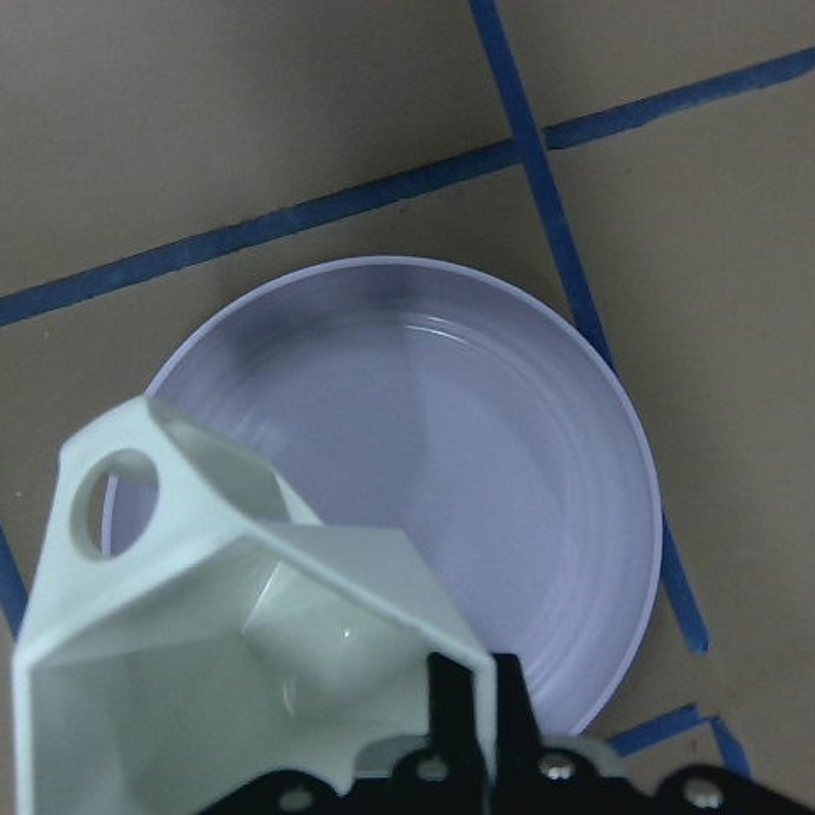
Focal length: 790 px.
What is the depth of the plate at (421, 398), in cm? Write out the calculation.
True span ~ 18.1 cm
Opposite edges: (270, 282), (651, 608)
Span in pixels = sqrt((651 - 270)**2 + (608 - 282)**2) = 501 px
Distance from the camera = focal length * true span / span in pixels = 790 * 18.1 / 501 = 28.5 cm
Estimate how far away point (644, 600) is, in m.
0.294
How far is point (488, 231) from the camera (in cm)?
30.6
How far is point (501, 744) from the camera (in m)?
0.123
